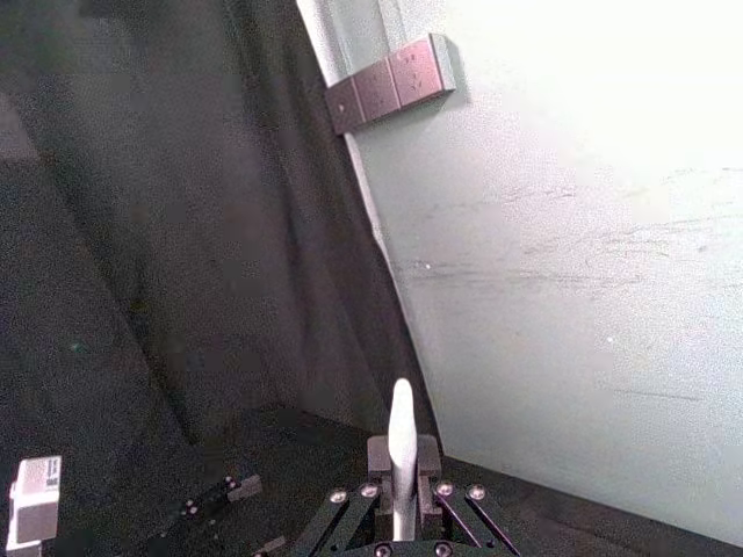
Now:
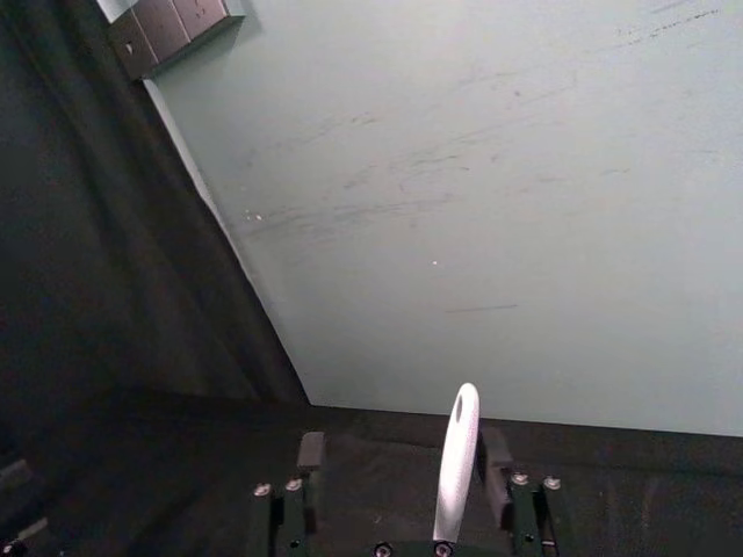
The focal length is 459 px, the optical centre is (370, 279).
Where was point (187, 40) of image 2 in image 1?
[397, 105]
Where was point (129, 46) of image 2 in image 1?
[341, 106]
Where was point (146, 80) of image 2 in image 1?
[347, 134]
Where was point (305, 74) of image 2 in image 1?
[505, 145]
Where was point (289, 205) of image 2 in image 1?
[461, 260]
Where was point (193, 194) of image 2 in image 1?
[369, 236]
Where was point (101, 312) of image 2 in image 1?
[277, 333]
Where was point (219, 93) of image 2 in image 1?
[414, 152]
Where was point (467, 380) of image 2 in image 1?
[622, 464]
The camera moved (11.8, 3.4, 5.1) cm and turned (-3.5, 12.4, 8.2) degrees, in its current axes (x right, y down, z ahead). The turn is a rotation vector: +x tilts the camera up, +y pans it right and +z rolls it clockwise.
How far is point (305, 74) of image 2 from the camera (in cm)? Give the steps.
In image 1: (505, 145)
Lens distortion: small
With the camera's turn undone = (505, 145) rotated by (3.5, -12.4, -8.2) degrees = (382, 108)
Shift in x = 382 - 305 = 77 px
Pixels from centre = 382 - 370 = 12 px
Depth = (focal length · move right - pixels from centre · move ahead) / shift = (459 · 11.8 - 12 · 5.1) / 77 = (5416.2 - 61.2) / 77 = 5355 / 77 = 69.5 cm
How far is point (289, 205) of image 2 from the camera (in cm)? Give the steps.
In image 1: (461, 260)
Lens distortion: small
With the camera's turn undone = (461, 260) rotated by (3.5, -12.4, -8.2) degrees = (355, 227)
Shift in x = 355 - 289 = 66 px
Pixels from centre = 355 - 370 = -15 px
Depth = (focal length · move right - pixels from centre · move ahead) / shift = (459 · 11.8 - (-15) · 5.1) / 66 = (5416.2 - (-76.5)) / 66 = 5492.7 / 66 = 83.2 cm
